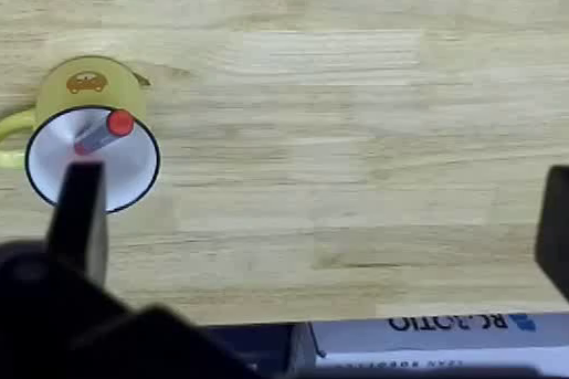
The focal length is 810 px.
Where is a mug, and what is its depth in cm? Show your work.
Pixel: (127, 174)
Edges: (38, 89), (144, 195)
Span in pixels = sqrt((144 - 38)**2 + (195 - 89)**2) = 150 px
True span ~ 11.5 cm
Distance from the camera = focal length * true span / span in pixels = 810 * 11.5 / 150 = 62.1 cm
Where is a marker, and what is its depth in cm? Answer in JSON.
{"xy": [105, 132], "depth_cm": 55.6}
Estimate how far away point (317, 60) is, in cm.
65.6
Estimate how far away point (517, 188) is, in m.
0.743
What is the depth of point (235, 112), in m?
0.678
